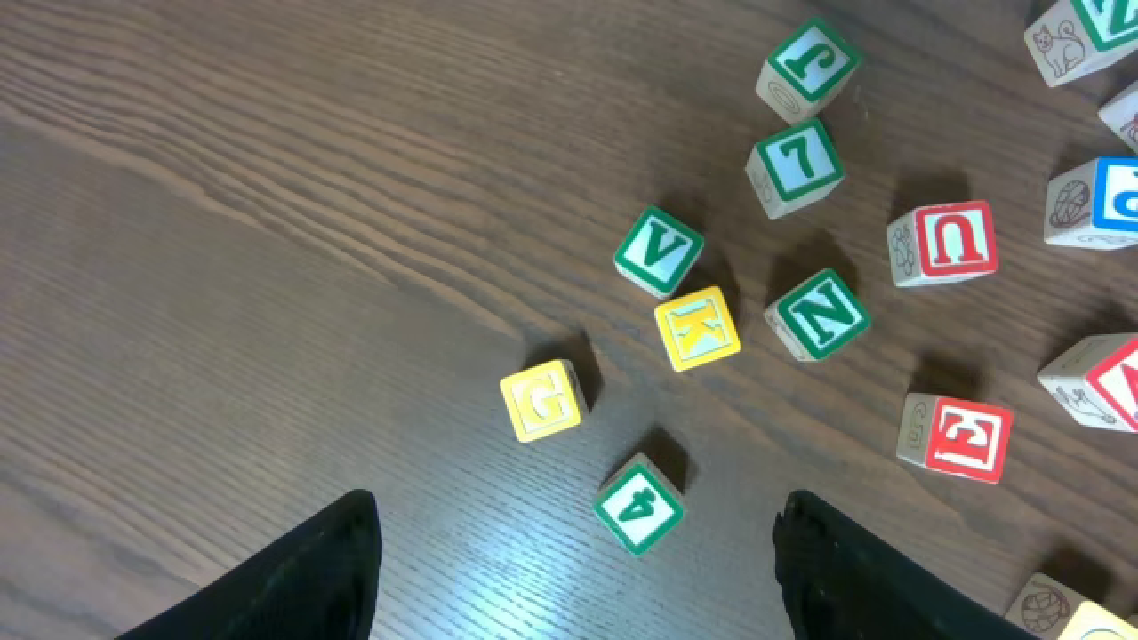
Query: Depth to the cropped cube near [943, 237], please.
(1) 11.4 centimeters (2) 50.1 centimeters (3) 23.8 centimeters
Result: 3
Query: Hey, how wide's the green picture cube near [662, 248]?
(1) 1.3 centimeters (2) 2.0 centimeters (3) 3.1 centimeters
Result: 3
Query: From the camera, how far is the green picture cube near [662, 248]?
(1) 25.5 centimeters (2) 36.1 centimeters
Result: 1
Query: Length of the straight line joining the green picture cube near [662, 248] and the cropped cube near [943, 237]?
(1) 11.6 centimeters (2) 22.7 centimeters
Result: 1
